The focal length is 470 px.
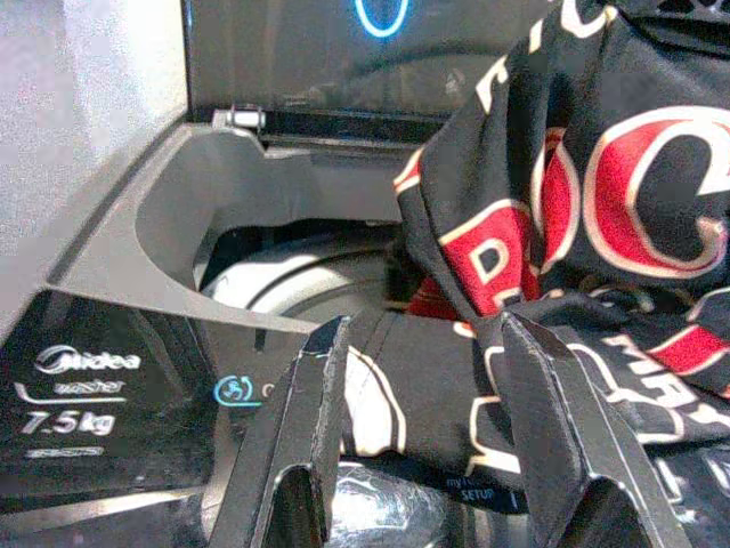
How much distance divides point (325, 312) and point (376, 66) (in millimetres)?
232

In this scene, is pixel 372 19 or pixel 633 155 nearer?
pixel 633 155

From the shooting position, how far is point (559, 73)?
17.6 centimetres

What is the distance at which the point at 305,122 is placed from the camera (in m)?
0.417

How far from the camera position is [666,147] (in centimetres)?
15.2

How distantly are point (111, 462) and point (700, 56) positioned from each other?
222 millimetres

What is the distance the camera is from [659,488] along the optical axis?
0.211ft

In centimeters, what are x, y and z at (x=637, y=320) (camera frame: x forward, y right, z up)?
(18.4, 10.7, -1.9)

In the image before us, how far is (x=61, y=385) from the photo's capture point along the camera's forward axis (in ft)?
0.485

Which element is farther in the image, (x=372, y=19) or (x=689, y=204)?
(x=372, y=19)

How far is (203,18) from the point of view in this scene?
379 millimetres

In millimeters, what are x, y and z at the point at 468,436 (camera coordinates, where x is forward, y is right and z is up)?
(142, 30, -50)

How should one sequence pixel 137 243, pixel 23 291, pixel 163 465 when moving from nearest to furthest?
1. pixel 163 465
2. pixel 23 291
3. pixel 137 243

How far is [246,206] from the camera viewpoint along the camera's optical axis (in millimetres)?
410

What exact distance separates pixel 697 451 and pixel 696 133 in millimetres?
103

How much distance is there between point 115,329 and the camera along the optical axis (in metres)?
0.174

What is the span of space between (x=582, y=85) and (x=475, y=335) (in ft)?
0.334

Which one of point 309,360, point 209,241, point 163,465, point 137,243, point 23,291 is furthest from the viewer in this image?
point 209,241

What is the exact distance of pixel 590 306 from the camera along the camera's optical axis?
0.183 m

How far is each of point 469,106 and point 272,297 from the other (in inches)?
10.50

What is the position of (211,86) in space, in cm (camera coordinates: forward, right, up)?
(40.2, -13.7, 16.2)

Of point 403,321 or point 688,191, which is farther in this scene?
point 403,321

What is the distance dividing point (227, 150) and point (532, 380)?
1.164 ft
